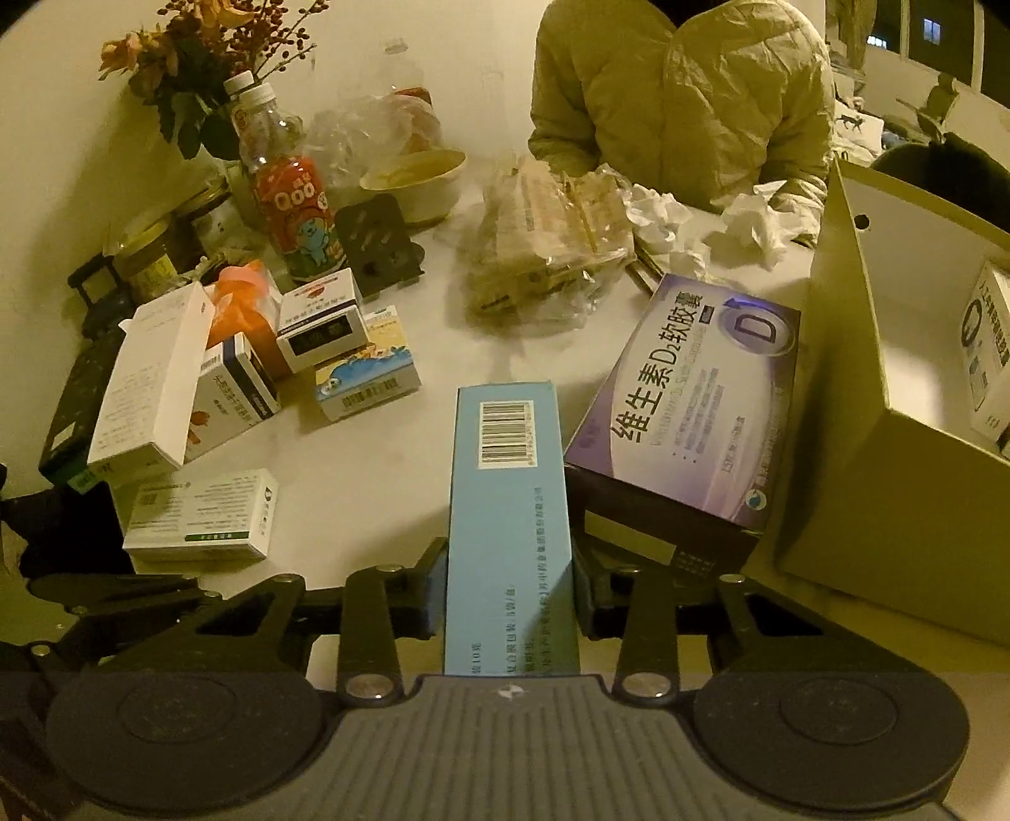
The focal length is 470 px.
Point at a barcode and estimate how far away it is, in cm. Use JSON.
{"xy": [507, 434], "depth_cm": 14.0}
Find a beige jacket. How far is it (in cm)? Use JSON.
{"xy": [681, 101], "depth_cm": 46.4}
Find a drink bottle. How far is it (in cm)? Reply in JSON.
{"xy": [294, 209], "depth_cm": 35.8}
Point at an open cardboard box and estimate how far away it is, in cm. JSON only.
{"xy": [883, 480], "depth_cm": 12.4}
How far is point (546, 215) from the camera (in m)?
0.36
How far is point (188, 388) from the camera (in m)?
0.24
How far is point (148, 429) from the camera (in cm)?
20.5
